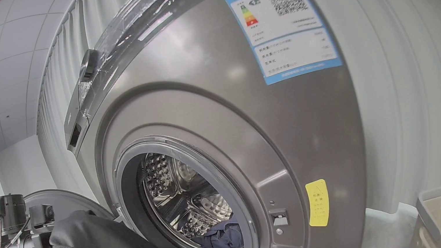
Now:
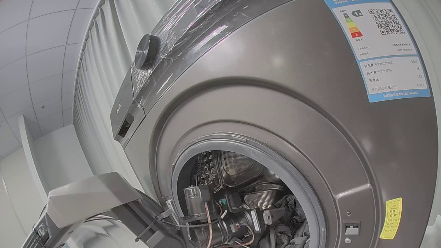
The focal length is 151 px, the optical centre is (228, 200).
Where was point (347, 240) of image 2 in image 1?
[279, 231]
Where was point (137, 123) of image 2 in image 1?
[83, 132]
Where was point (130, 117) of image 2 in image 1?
[78, 127]
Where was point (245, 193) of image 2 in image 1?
[201, 196]
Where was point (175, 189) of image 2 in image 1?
[120, 195]
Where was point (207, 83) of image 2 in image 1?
[132, 91]
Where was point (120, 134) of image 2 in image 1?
[71, 144]
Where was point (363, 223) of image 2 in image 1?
[290, 212]
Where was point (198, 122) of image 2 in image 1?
[130, 128]
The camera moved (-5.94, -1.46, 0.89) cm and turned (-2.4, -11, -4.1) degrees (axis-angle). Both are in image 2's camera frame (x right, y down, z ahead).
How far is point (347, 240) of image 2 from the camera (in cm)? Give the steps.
In image 1: (279, 231)
Lens distortion: too large to triangulate
Estimated depth ≈ 16.3 cm
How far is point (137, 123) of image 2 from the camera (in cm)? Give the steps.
In image 1: (83, 132)
Lens distortion: too large to triangulate
Estimated depth ≈ 27.0 cm
